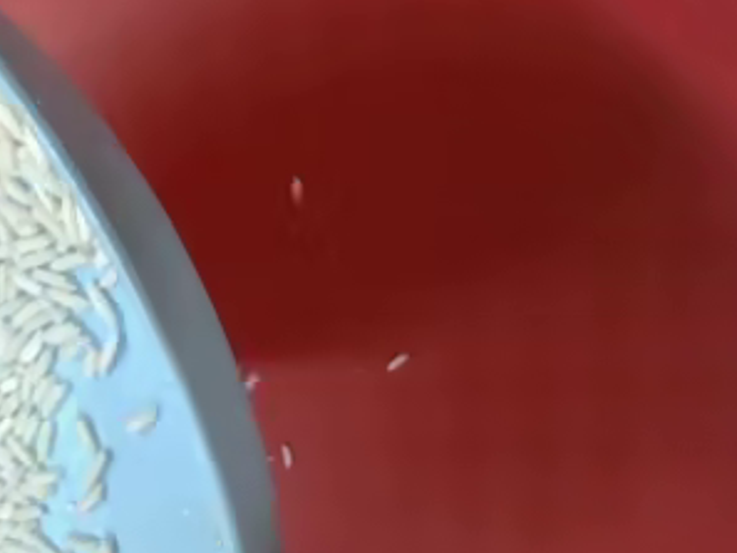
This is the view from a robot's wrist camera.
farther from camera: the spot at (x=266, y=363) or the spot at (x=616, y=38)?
spot at (x=266, y=363)
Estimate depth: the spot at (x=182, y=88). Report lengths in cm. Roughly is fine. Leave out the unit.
21
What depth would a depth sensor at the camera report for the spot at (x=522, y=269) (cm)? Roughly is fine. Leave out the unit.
21
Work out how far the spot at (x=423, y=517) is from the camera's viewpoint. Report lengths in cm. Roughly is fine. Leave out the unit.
23
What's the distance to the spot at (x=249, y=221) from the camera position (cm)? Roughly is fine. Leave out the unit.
22
